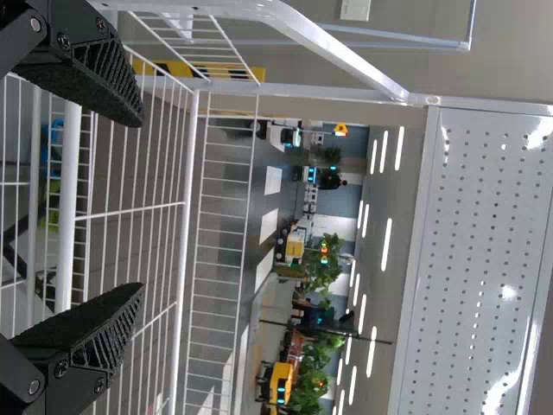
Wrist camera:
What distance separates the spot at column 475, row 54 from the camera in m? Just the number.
1.4
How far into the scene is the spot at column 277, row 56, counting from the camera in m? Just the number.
1.5
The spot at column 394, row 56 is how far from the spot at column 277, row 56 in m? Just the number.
0.5
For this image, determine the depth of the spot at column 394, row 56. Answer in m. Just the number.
1.4
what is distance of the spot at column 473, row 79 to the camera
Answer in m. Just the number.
1.4
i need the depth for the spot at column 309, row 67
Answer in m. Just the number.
1.5
